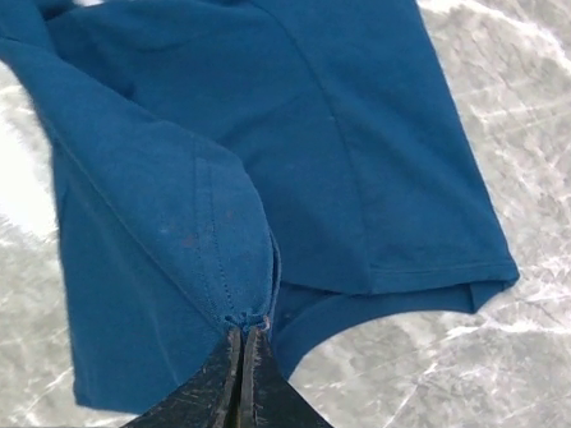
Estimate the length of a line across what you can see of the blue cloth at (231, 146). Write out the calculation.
True span ≈ 25.3 cm
Edges: (57, 194), (448, 88)
Span in pixels = √((448 - 57)² + (194 - 88)²) = 405 px
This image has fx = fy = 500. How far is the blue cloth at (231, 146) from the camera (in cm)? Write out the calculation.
Depth = focal length · true span / span in pixels = 500 · 25.3 / 405 = 31.2 cm
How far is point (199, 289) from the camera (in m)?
0.170
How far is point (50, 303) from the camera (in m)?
0.317
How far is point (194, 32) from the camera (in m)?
0.295
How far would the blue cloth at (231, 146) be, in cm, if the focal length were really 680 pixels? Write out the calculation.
Depth = focal length · true span / span in pixels = 680 · 25.3 / 405 = 42.5 cm
